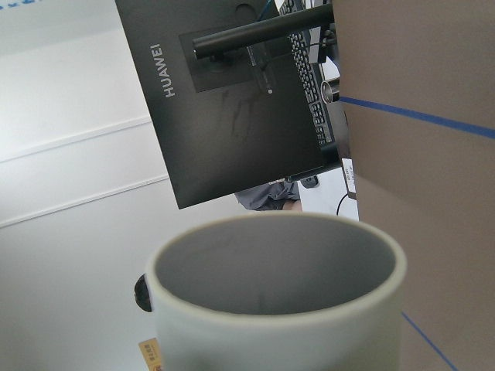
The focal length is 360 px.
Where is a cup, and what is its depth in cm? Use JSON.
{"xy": [277, 290], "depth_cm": 15.3}
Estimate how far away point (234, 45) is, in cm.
64.5
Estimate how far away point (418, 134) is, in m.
0.481
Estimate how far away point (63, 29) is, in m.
2.196
